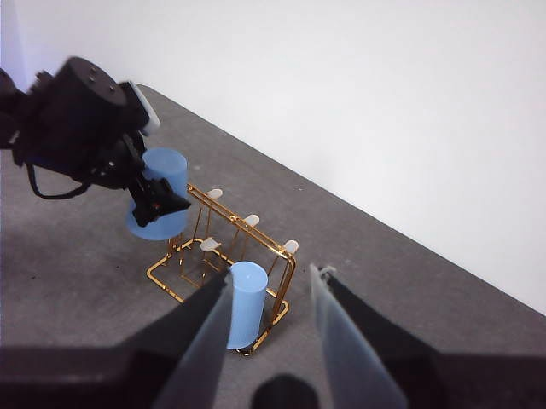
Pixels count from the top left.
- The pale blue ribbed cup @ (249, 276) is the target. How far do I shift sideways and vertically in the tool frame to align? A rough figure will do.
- Left: 4 centimeters and down: 21 centimeters
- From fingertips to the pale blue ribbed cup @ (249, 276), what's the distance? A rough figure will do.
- Approximately 39 centimeters
